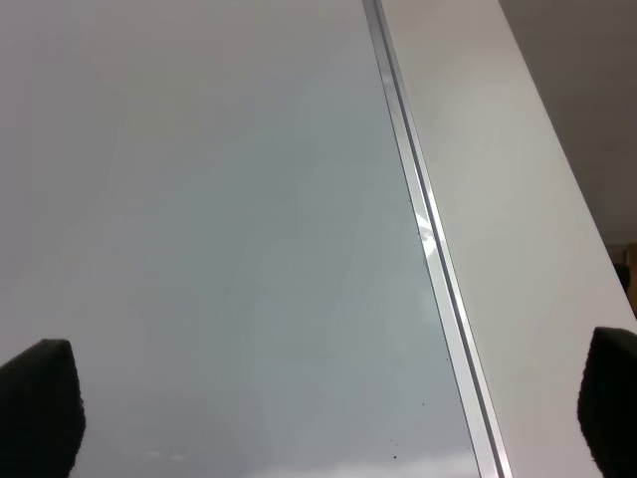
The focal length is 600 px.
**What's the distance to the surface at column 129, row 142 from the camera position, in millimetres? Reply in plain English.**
That's 492 millimetres.

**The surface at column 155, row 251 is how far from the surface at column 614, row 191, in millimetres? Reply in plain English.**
Roughly 856 millimetres in a straight line.

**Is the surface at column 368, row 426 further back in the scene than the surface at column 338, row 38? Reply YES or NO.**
NO

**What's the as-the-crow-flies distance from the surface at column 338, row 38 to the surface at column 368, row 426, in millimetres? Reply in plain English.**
I get 376 millimetres.

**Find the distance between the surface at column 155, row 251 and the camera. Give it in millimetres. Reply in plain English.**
428 millimetres from the camera.

